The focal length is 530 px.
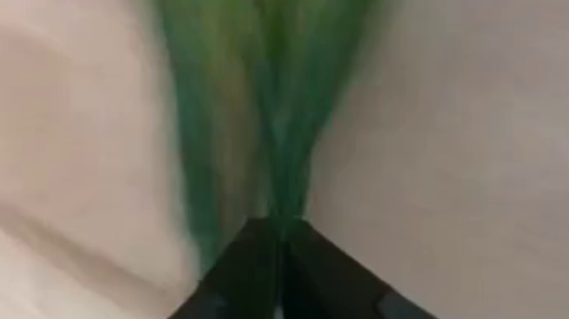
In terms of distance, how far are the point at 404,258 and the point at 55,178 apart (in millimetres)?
91

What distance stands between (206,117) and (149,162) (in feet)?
0.064

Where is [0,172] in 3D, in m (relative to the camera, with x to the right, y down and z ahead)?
(-0.080, 0.004, 0.140)

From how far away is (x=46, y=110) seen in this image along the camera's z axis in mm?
135

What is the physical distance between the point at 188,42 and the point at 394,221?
63 millimetres

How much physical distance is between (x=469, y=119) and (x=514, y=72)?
0.013m

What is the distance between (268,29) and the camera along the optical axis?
12.0cm

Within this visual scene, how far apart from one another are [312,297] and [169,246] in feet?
0.209

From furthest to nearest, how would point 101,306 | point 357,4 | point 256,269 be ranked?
point 101,306, point 357,4, point 256,269

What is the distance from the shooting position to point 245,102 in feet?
0.403

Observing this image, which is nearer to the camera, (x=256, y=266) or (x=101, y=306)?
(x=256, y=266)

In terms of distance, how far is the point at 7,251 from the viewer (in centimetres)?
14.2

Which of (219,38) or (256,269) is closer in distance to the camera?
(256,269)

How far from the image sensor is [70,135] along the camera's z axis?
0.134m

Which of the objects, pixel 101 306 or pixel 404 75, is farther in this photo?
pixel 101 306

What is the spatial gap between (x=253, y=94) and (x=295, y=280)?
5.1cm

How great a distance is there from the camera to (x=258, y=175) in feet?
0.408

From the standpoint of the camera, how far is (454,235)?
118 millimetres

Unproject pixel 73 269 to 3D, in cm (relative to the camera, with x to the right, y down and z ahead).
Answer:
(-5.8, 3.0, 13.8)

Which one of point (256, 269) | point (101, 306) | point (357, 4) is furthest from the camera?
point (101, 306)

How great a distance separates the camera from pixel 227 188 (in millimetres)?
126

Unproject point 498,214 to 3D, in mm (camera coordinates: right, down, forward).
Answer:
(45, 12, 116)

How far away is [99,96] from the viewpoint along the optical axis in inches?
5.18
